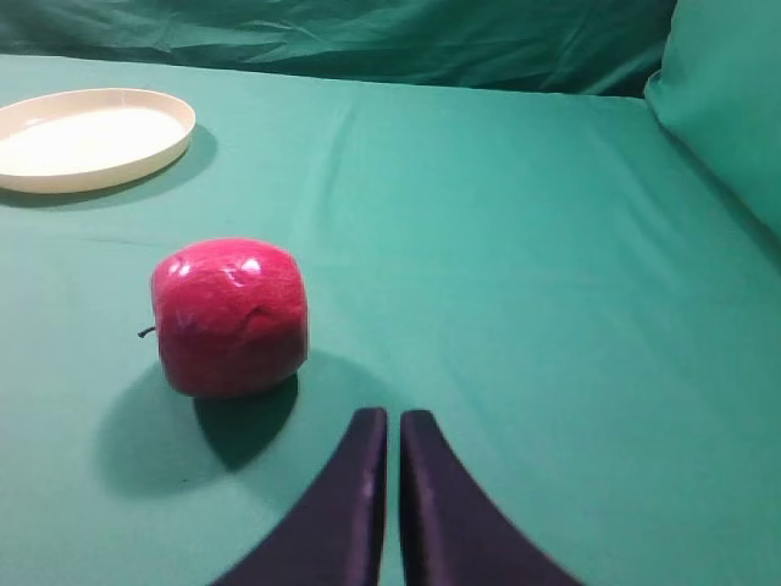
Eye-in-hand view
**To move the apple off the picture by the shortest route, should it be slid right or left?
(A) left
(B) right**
(A) left

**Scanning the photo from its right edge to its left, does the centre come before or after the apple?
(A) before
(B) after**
(A) before

